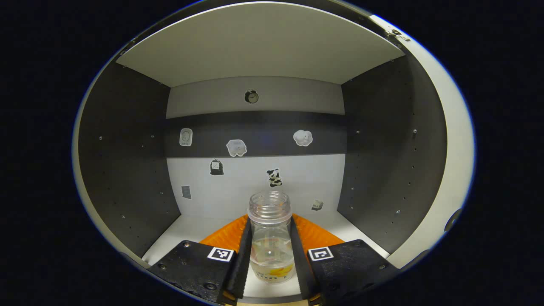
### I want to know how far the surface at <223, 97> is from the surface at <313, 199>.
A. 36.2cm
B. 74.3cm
A. 36.2cm

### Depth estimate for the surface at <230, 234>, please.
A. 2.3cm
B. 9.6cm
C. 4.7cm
B. 9.6cm

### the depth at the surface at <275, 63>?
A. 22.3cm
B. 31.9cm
A. 22.3cm

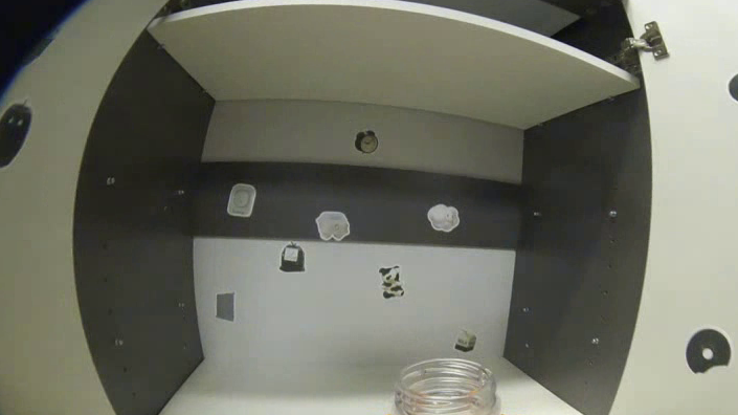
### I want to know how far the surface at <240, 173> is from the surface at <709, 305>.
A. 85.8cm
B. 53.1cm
B. 53.1cm

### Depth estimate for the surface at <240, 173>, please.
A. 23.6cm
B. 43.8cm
B. 43.8cm

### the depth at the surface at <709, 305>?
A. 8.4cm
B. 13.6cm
B. 13.6cm

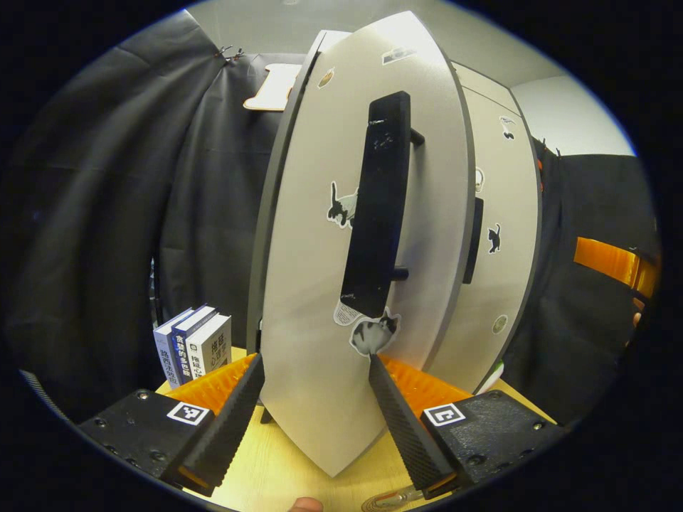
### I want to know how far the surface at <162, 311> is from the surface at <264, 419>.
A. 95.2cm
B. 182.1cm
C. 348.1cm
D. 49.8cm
D. 49.8cm

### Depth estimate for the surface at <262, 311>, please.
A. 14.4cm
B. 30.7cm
B. 30.7cm

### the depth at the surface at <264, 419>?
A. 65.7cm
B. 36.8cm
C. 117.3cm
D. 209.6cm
B. 36.8cm

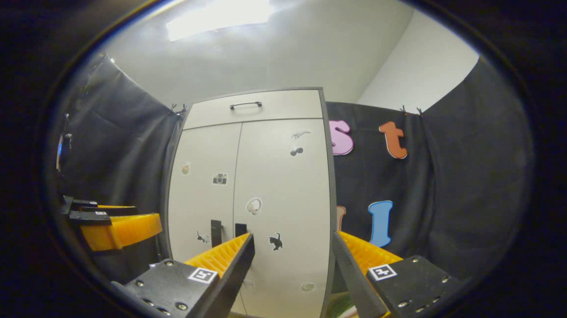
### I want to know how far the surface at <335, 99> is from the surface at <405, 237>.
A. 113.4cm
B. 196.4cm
B. 196.4cm

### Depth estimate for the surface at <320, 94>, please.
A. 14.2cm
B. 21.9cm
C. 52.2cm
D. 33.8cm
C. 52.2cm

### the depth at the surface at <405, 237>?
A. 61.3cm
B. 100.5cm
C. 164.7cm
A. 61.3cm

